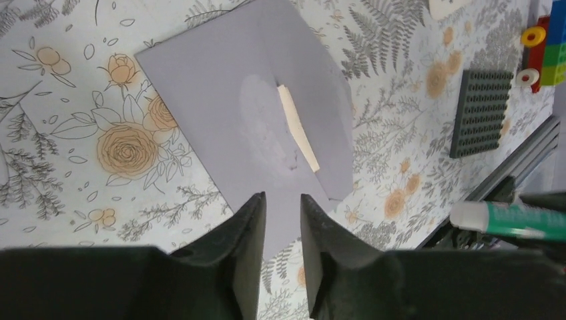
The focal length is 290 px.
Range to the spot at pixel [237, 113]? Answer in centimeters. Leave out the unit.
23.6
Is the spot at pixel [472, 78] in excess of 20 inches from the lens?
no
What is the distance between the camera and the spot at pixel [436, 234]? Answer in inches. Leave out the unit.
18.8
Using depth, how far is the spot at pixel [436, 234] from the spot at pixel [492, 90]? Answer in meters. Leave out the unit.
0.244
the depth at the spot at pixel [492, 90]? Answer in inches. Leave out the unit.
17.1
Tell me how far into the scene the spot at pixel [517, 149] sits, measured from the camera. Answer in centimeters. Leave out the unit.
57.9
